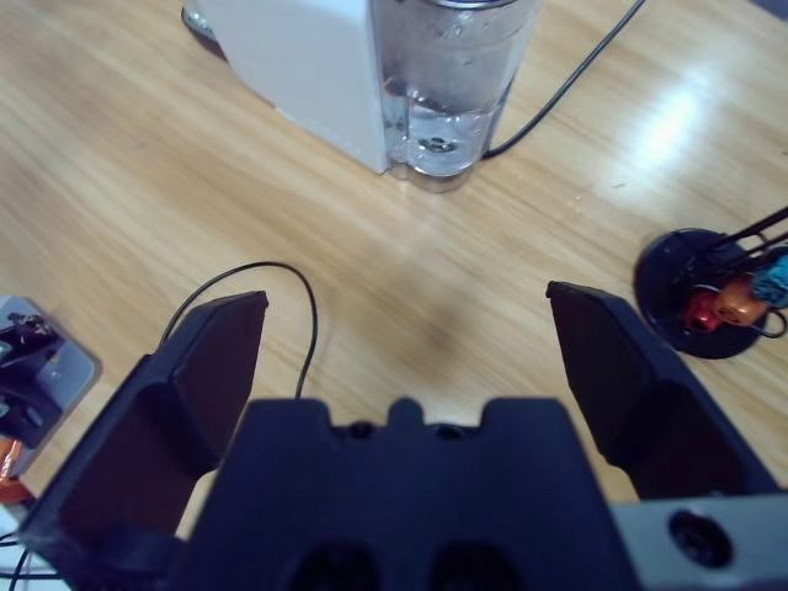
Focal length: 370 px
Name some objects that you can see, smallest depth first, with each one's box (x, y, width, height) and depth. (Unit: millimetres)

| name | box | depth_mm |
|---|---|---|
| white coffee machine | [183, 0, 358, 191] | 224 |
| orange coffee capsule | [714, 276, 56, 50] | 232 |
| black capsule holder | [634, 207, 154, 153] | 299 |

